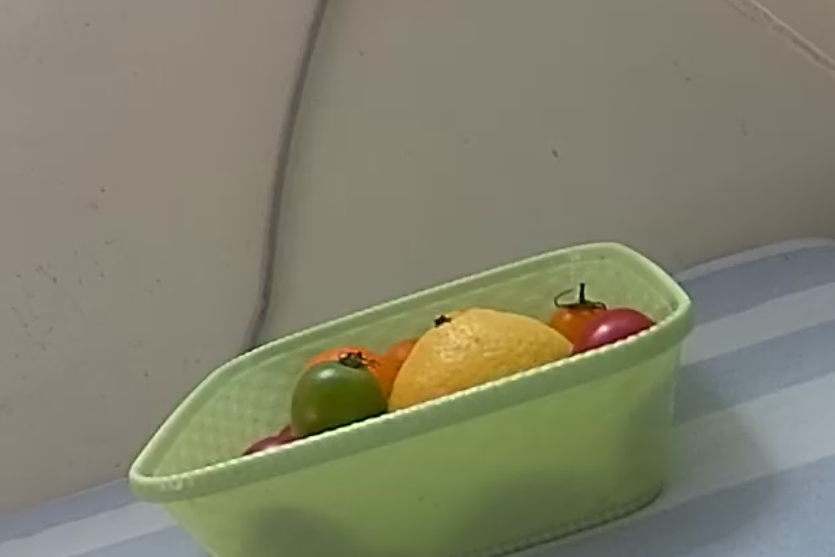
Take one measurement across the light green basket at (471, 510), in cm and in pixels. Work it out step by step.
Physical size ≈ 15.3 cm
Opposite edges: (172, 517), (682, 352)
Apparent size = sqrt((682 - 172)^2 + (517 - 352)^2) = 536 px
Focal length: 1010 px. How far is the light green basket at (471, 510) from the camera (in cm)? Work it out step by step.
Distance = focal length * physical size / apparent size = 1010 * 15.3 / 536 = 28.8 cm
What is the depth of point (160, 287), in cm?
54.4
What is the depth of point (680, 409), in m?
0.35
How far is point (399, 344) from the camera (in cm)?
42.2
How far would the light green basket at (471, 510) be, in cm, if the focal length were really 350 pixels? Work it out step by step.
Distance = focal length * physical size / apparent size = 350 * 15.3 / 536 = 10.0 cm
